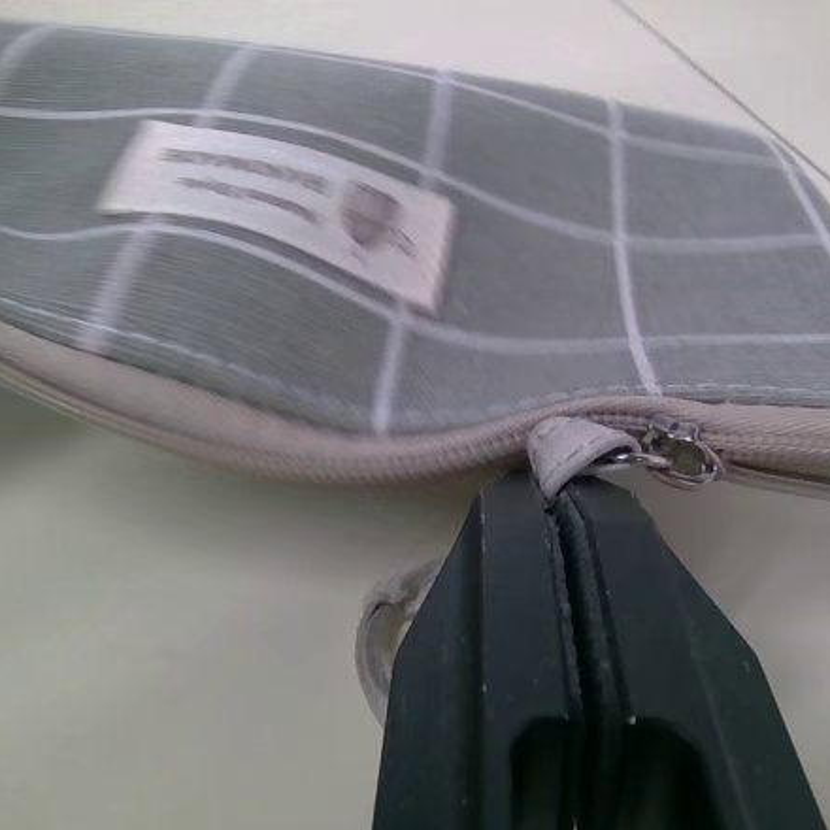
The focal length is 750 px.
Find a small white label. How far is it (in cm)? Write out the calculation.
Pixel: (363, 221)
Edges: (124, 155), (446, 252)
Apparent size = sqrt((446 - 124)^2 + (252 - 155)^2) = 336 px
Physical size ≈ 5.5 cm
Depth = focal length * physical size / apparent size = 750 * 5.5 / 336 = 12.3 cm
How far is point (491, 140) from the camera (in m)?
0.15
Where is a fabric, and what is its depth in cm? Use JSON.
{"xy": [644, 253], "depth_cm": 13.7}
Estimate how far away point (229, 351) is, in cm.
9.7
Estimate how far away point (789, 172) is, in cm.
16.5
